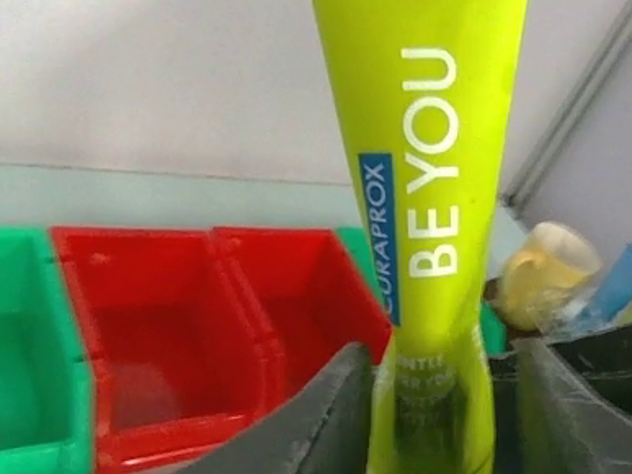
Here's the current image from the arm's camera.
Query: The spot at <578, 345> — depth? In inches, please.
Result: 6.4 inches
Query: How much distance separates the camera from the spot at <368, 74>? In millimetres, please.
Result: 125 millimetres
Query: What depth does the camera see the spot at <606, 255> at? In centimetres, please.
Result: 95.0 centimetres
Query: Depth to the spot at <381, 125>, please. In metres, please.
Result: 0.125 metres
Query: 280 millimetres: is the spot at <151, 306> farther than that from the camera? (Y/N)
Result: Y
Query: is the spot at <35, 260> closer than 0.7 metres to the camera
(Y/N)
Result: Y
